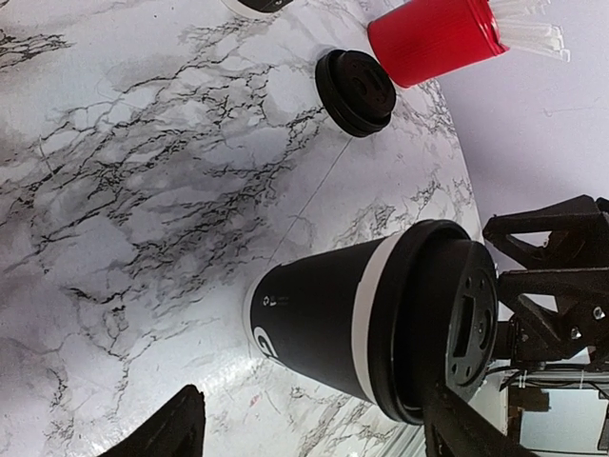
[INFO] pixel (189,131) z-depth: 18 centimetres
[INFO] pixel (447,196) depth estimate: 43 centimetres
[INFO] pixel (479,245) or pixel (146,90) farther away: Pixel (146,90)
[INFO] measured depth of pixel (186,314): 16 centimetres
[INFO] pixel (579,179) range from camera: 44 centimetres
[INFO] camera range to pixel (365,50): 34 centimetres
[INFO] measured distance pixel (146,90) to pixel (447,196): 40 centimetres
